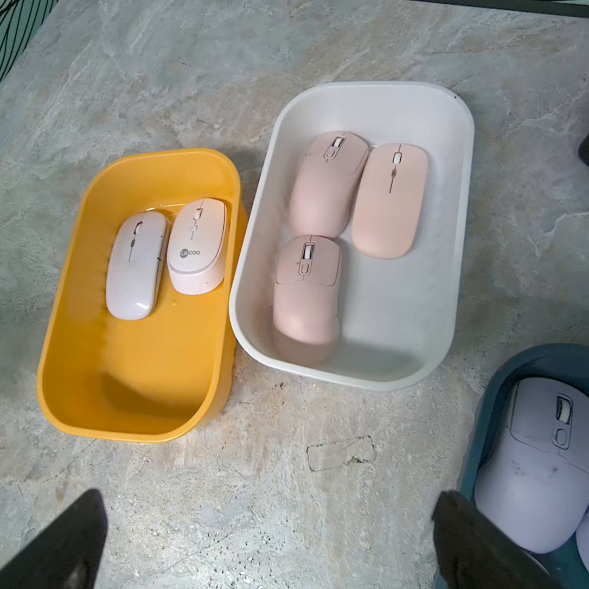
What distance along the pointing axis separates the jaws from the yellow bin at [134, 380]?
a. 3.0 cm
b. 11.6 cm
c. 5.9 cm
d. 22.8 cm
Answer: d
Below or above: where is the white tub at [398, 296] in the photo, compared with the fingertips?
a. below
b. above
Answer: b
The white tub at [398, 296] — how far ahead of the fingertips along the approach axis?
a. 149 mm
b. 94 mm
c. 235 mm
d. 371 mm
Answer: c
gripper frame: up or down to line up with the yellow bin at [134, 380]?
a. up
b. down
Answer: b
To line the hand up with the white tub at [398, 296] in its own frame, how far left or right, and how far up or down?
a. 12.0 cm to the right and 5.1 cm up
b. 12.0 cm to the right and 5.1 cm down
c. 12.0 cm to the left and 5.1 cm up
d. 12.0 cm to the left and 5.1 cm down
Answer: b
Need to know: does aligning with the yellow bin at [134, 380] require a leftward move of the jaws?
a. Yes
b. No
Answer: a
